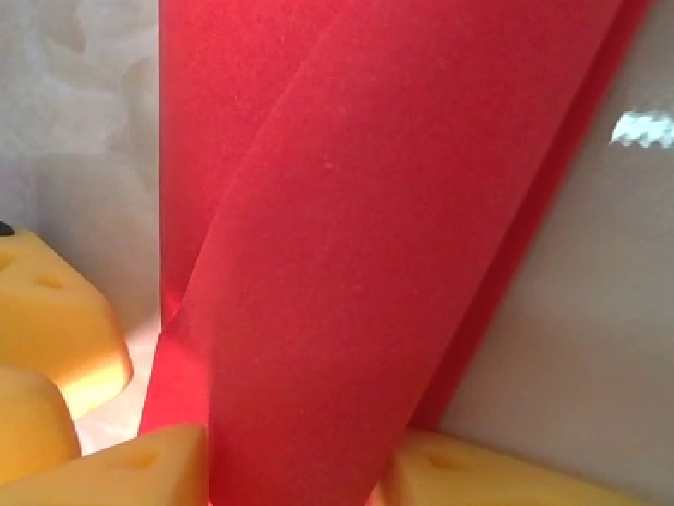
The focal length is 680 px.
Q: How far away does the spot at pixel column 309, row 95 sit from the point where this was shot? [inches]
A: 3in, roughly.
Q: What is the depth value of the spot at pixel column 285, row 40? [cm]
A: About 8cm.
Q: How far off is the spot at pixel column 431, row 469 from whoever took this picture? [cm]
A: It's about 8cm away.
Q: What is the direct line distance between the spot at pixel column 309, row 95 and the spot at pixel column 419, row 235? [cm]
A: About 2cm, straight-line.
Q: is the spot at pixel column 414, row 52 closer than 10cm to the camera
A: Yes.
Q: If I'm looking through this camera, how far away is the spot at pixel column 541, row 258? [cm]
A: Depth: 7cm.
